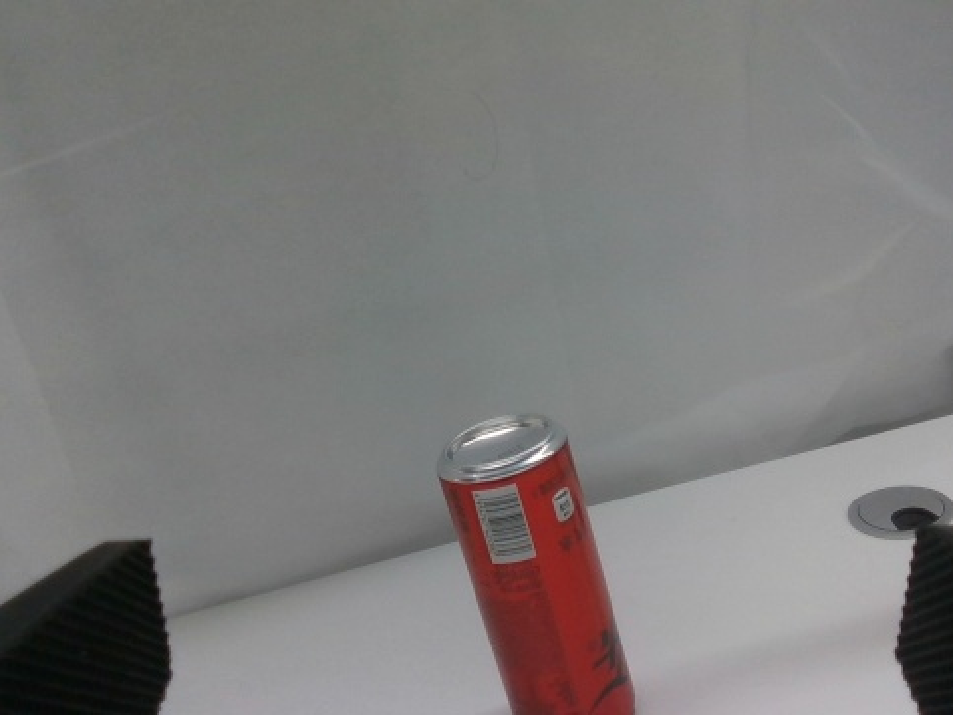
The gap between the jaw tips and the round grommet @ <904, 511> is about 0.44m.
